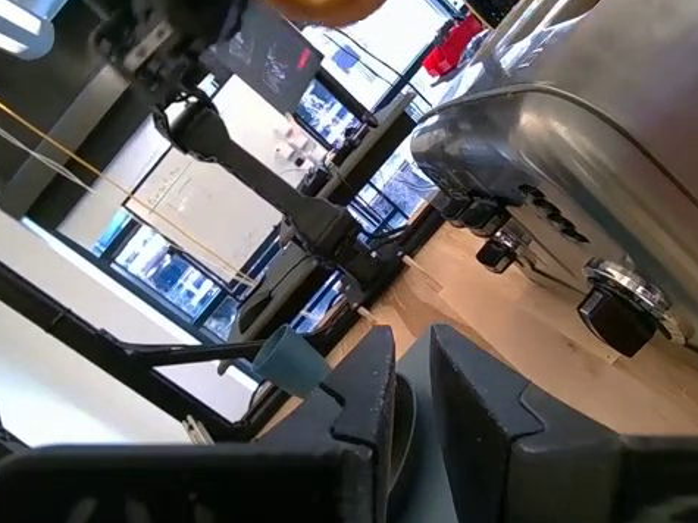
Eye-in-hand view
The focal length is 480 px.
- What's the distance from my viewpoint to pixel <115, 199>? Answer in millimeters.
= 3227
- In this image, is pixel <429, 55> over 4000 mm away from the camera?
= no
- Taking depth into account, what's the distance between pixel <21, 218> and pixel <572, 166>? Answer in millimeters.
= 3758
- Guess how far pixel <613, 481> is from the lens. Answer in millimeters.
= 38
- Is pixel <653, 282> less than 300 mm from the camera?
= yes
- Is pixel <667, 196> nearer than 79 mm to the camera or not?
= no
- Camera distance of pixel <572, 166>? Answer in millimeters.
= 178
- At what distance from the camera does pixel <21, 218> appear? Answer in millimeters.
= 3188
